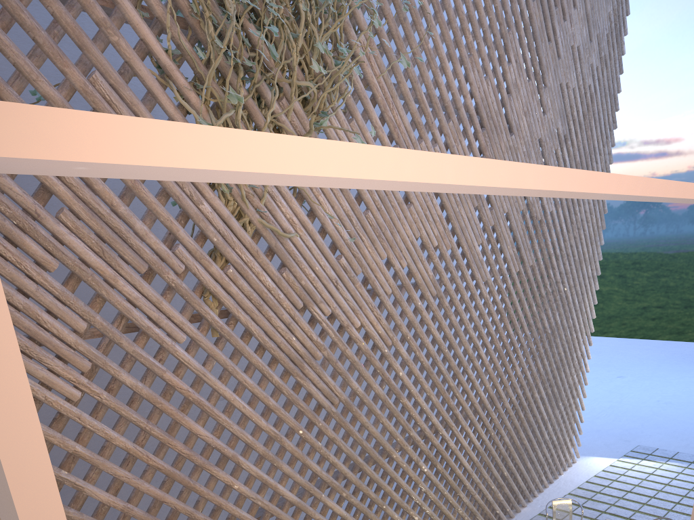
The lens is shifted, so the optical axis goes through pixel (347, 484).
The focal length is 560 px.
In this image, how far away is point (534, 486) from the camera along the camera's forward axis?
4469mm

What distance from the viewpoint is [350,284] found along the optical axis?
7.13ft

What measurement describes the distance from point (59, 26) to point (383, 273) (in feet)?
4.38

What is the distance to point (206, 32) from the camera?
1.46m

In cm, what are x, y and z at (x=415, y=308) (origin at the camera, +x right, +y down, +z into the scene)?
(33, -85, 269)

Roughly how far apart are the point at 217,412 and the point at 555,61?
2997mm

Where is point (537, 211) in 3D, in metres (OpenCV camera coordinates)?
(1.14, -1.64, 3.35)

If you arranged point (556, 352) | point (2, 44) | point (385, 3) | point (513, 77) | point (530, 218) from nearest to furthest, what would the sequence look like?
point (2, 44) < point (385, 3) < point (513, 77) < point (530, 218) < point (556, 352)

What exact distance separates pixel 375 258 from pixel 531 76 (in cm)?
167

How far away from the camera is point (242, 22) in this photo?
158 cm

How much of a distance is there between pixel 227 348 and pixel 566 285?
243 centimetres

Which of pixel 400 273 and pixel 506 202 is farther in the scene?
pixel 506 202

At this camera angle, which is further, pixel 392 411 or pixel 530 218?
pixel 530 218

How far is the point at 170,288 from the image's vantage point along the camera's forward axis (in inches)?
65.1

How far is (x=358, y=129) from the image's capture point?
2033mm

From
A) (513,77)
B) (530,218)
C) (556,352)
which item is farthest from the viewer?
(556,352)

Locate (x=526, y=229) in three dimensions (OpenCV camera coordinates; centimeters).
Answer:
(110, -156, 342)

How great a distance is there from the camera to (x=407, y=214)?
2370mm

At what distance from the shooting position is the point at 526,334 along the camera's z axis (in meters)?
3.61

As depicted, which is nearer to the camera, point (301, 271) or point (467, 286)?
point (301, 271)

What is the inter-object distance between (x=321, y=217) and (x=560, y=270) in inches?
98.2

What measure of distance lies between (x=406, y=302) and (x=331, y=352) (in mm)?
659

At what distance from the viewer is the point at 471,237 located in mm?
2820
